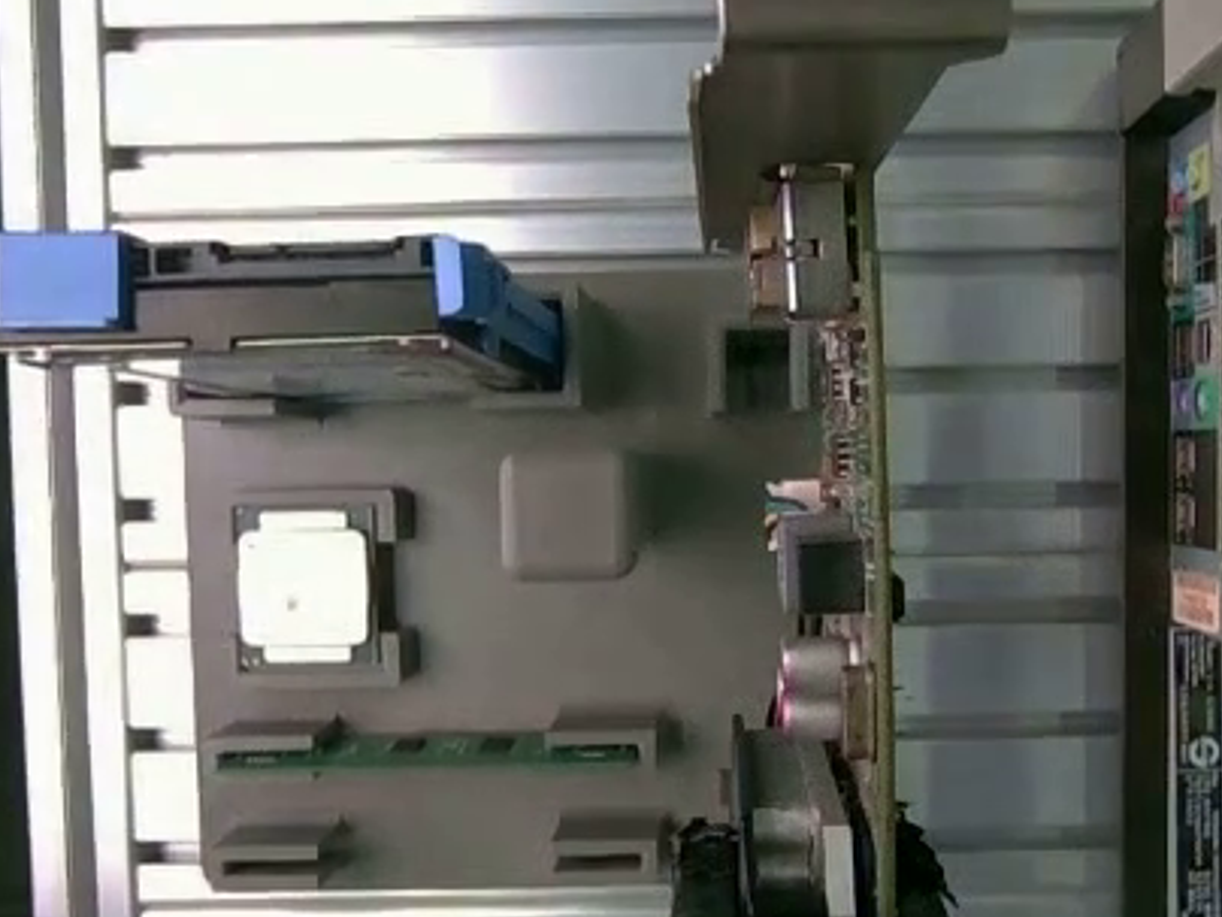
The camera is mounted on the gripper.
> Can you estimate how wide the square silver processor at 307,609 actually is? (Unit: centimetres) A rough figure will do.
4 centimetres
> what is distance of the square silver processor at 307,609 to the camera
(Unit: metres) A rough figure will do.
0.39 metres
